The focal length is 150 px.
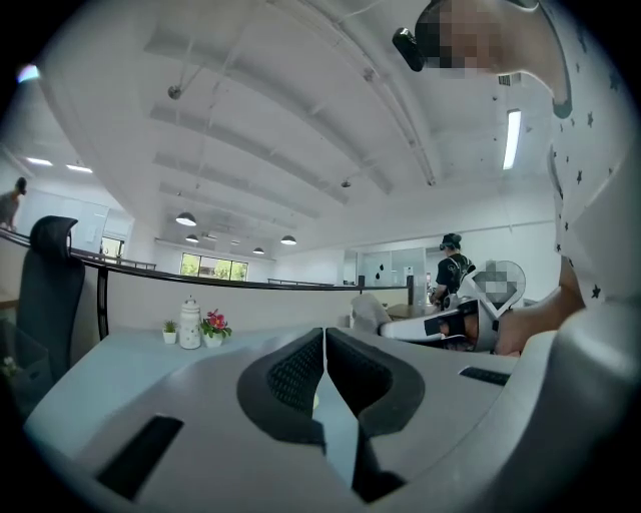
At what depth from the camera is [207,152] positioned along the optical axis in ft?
8.660

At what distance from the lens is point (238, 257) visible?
5372 mm

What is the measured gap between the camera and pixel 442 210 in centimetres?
293.9

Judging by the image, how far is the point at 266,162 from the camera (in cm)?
304.6

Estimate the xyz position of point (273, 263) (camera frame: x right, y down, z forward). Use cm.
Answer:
(-196.0, 37.8, 603.1)

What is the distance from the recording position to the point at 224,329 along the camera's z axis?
1.622 ft

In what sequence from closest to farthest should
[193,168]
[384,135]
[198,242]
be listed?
[384,135] → [193,168] → [198,242]

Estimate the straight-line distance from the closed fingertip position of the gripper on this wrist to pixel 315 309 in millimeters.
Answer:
1006

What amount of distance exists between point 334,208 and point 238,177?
331.7 cm

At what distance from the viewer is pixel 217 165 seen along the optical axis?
3.127 m

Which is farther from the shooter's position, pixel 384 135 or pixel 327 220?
pixel 327 220

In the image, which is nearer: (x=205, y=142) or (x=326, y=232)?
(x=205, y=142)

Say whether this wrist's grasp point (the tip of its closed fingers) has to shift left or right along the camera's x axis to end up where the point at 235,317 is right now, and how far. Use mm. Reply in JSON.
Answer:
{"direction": "left", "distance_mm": 448}

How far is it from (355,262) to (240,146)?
16.562 ft

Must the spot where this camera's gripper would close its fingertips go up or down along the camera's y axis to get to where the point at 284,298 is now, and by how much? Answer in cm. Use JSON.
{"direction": "down", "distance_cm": 22.0}

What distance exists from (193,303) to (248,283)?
34.5cm

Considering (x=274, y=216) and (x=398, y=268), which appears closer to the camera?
(x=398, y=268)

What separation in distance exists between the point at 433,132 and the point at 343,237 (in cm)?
373.8

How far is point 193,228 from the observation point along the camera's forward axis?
15.792ft

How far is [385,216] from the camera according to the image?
13.357 feet

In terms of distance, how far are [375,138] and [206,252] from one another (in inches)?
254.26

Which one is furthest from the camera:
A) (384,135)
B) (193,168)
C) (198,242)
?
(198,242)

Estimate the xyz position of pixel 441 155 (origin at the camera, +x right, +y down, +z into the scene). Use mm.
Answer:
(2393, -1967, 2233)

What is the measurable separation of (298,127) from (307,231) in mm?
4126

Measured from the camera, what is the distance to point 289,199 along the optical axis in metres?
4.959

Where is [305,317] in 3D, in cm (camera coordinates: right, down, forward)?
(-10.7, 43.4, 98.5)

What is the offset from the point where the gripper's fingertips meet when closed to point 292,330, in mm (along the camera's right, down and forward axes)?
(-177, 398, 717)
